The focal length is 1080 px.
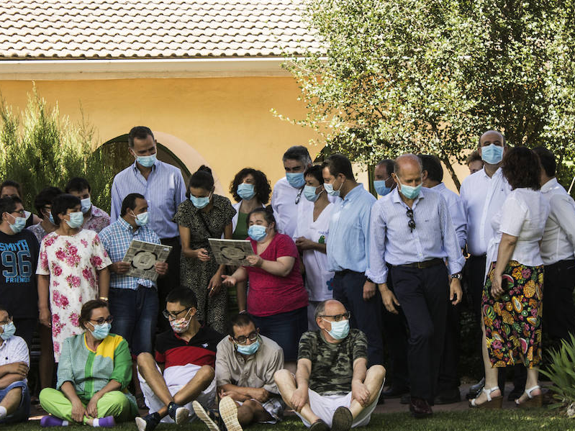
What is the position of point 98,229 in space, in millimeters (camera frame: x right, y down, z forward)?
(-1695, 123, 9636)

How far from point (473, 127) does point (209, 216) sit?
604 cm

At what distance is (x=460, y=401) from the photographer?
29.1 feet

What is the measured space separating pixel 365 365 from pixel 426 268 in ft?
3.22

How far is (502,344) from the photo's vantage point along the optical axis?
8208 millimetres

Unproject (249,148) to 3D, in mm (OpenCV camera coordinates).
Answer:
(-634, -1111, 17951)

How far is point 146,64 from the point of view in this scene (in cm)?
1645

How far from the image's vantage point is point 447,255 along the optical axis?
330 inches

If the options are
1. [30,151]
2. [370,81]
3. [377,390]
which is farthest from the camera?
[370,81]

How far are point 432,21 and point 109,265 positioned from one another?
7264mm

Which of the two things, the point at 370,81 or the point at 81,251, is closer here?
the point at 81,251

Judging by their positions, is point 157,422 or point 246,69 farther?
point 246,69

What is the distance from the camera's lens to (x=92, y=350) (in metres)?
8.42

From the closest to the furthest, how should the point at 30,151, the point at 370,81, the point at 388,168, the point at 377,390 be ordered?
the point at 377,390
the point at 388,168
the point at 30,151
the point at 370,81

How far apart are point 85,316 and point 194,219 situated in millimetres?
1359

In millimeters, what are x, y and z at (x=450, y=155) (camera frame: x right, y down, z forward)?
(2385, -878, 16027)

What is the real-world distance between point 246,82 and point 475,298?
926cm

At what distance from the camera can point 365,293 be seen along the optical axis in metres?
8.39

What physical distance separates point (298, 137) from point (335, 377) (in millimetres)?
10549

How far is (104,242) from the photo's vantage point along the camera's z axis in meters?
8.97

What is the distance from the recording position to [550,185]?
845cm

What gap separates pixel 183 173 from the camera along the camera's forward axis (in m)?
18.4
